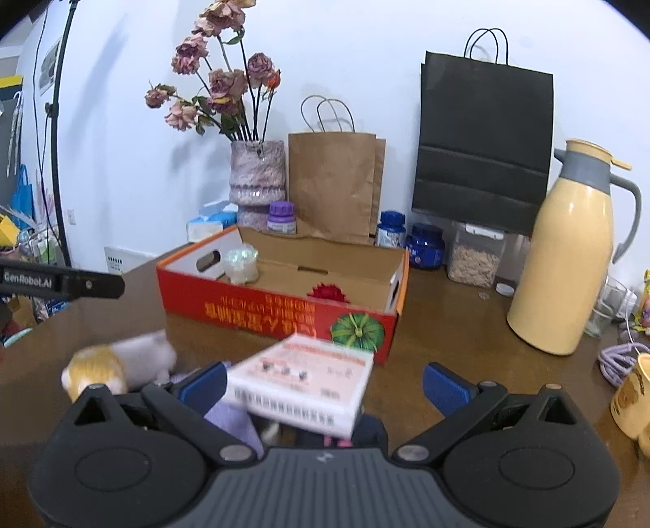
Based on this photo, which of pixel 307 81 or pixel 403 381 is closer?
pixel 403 381

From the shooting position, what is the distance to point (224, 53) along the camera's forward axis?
0.539m

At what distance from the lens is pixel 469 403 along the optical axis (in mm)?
75

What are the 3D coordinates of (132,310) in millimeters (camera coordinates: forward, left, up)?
(393, 295, -26)

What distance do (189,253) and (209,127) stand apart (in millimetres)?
503

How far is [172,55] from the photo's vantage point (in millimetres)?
635

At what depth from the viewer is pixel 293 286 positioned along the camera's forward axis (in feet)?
1.622

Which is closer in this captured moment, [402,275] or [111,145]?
[402,275]

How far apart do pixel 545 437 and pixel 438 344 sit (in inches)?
13.28

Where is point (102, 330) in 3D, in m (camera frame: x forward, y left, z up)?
(0.339, 0.315, -0.053)

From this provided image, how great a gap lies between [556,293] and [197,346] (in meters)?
0.476

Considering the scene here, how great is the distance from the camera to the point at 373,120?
0.576 m

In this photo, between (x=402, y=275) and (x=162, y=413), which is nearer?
(x=162, y=413)

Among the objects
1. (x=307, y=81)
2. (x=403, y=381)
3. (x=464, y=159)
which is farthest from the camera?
(x=307, y=81)

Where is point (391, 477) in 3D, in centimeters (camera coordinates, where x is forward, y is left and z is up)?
(4.8, -1.2, -3.5)

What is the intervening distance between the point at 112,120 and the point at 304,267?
103.4cm

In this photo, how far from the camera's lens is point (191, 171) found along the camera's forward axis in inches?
31.03

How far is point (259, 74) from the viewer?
43.4 cm

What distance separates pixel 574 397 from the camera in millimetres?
270

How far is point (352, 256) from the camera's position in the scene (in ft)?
1.703

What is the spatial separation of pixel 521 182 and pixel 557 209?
14.2 centimetres

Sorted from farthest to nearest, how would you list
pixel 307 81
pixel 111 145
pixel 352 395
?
pixel 111 145 > pixel 307 81 > pixel 352 395

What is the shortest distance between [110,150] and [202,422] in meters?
1.292
